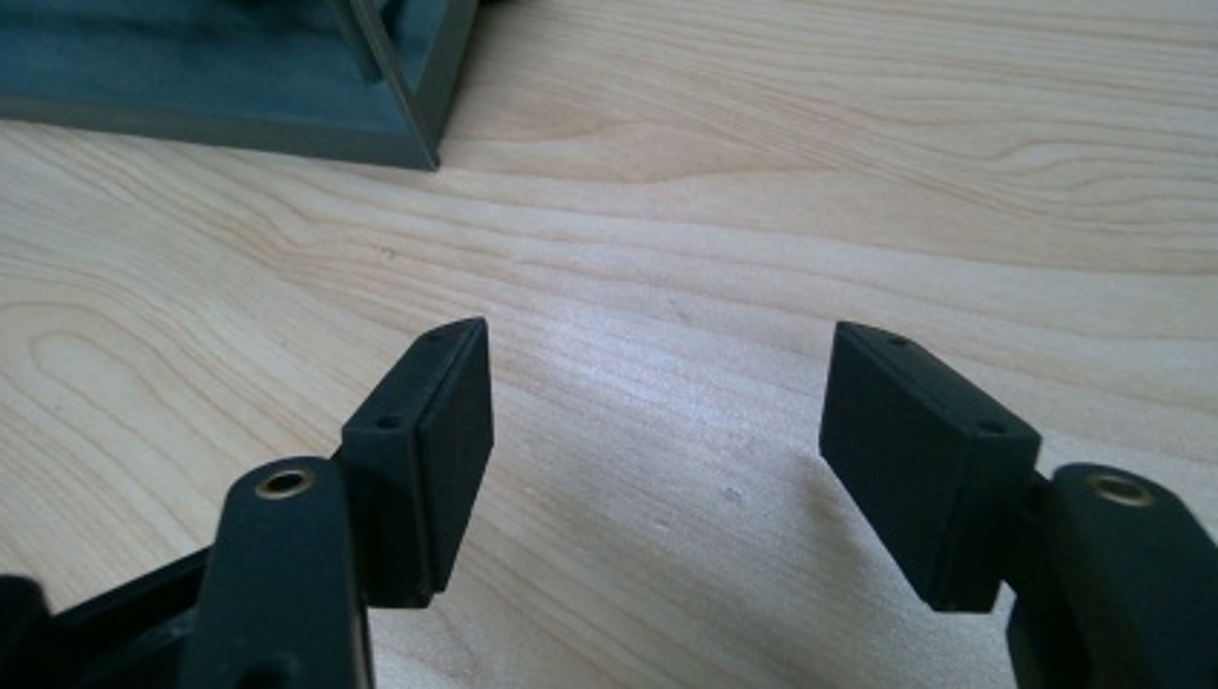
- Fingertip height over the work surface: 20 mm
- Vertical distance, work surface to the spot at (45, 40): 16 mm
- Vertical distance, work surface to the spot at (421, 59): 21 mm
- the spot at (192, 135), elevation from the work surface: 0 mm
